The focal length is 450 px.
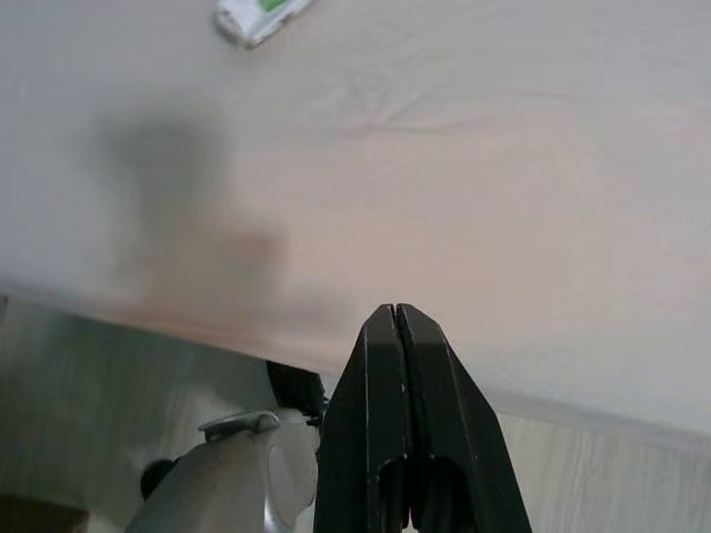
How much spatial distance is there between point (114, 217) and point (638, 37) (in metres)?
0.31

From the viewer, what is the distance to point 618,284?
24.4 centimetres

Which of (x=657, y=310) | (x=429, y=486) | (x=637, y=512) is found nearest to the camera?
(x=429, y=486)

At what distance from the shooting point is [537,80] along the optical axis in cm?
25.0

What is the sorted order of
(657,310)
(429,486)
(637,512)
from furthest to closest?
(637,512) > (657,310) > (429,486)

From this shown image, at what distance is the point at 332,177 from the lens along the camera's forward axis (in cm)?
24.9

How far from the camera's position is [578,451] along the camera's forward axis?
692mm

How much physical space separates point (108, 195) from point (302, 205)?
10.8 cm

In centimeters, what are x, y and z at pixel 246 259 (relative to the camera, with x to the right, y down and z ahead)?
(-6.0, -0.1, 24.7)

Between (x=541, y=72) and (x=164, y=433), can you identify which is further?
(x=164, y=433)

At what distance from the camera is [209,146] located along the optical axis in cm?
25.1

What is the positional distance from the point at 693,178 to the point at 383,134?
0.17 m

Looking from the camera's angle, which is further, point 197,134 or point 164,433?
point 164,433

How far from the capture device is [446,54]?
25.2cm

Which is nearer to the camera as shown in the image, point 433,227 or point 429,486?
point 429,486

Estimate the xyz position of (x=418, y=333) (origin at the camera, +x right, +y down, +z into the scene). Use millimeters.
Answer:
(12, 14, 88)

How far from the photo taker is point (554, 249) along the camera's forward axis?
246 millimetres

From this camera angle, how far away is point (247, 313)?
24.6cm

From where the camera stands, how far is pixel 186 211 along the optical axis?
24.9cm

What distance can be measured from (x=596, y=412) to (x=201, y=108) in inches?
10.78

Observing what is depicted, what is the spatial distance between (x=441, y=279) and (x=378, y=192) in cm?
5.9

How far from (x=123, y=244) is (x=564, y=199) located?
24.4cm

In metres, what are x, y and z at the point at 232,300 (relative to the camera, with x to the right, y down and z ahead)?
(-0.067, 0.021, 0.246)
